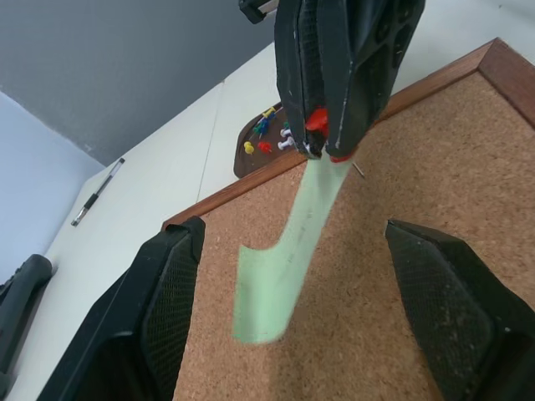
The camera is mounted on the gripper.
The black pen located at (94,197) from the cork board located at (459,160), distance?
About 57.8cm, straight-line.
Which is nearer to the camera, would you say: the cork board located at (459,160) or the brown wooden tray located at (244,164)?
The cork board, it seems.
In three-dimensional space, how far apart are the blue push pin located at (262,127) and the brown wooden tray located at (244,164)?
Roughly 4.6cm.
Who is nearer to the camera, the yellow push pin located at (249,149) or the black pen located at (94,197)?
The yellow push pin is closest.
